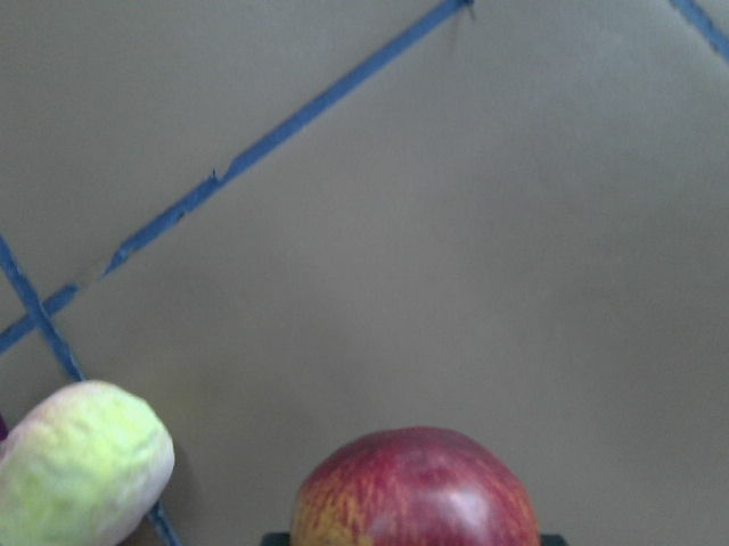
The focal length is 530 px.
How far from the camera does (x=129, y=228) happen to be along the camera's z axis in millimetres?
305

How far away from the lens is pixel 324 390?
0.931ft

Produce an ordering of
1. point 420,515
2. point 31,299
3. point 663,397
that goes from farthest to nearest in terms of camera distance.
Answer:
1. point 31,299
2. point 663,397
3. point 420,515

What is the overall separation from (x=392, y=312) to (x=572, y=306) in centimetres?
9.5

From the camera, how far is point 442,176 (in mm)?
294

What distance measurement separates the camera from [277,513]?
277 millimetres

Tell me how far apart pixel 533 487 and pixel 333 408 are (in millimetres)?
110

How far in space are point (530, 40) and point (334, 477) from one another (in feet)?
0.875

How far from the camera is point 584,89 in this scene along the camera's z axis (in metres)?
0.294

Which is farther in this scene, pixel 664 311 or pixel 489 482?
pixel 664 311

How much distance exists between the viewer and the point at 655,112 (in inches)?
11.40

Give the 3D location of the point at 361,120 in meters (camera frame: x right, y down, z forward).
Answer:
(-0.002, -0.087, 0.302)

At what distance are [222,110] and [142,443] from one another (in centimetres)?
18.7

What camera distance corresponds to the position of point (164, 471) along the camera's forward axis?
0.254m

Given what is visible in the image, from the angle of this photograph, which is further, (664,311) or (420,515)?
(664,311)

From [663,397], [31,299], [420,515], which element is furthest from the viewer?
[31,299]

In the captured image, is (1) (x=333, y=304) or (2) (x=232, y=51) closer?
(1) (x=333, y=304)

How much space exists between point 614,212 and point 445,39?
13.7 cm

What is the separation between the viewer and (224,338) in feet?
0.957

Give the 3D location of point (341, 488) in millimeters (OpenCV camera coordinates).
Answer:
(-6, 55, 134)

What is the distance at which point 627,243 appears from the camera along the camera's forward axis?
0.924 feet

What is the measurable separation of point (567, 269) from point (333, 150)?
14.5 centimetres

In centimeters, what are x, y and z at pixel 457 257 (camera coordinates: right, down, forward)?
(5.0, -0.7, 28.8)
